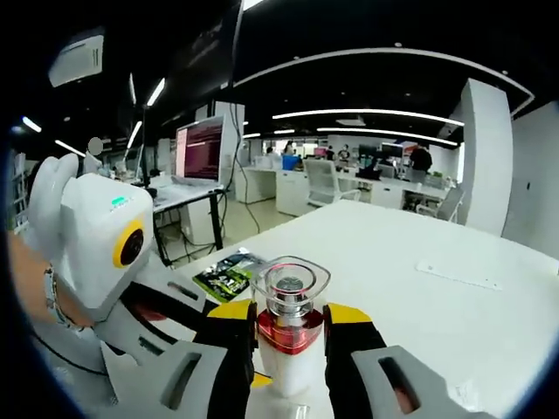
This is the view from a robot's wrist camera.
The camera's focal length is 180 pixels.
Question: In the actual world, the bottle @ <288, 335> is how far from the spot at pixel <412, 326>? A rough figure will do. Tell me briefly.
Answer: I'd say 252 mm.

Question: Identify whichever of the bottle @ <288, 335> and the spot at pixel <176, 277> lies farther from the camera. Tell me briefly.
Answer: That would be the spot at pixel <176, 277>.

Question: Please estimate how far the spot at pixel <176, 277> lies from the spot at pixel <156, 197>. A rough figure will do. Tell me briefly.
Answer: It's about 491 mm.

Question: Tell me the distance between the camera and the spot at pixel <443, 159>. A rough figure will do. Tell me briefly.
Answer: I'd estimate 3153 mm.

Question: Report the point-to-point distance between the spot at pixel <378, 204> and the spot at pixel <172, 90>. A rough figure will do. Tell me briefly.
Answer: Looks like 2304 mm.

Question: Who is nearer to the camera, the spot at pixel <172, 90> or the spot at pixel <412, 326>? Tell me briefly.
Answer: I'd say the spot at pixel <412, 326>.

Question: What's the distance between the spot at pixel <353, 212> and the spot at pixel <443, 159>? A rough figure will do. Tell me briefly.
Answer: My estimate is 4353 mm.

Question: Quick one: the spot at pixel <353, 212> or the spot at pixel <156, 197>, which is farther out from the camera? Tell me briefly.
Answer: It's the spot at pixel <353, 212>.

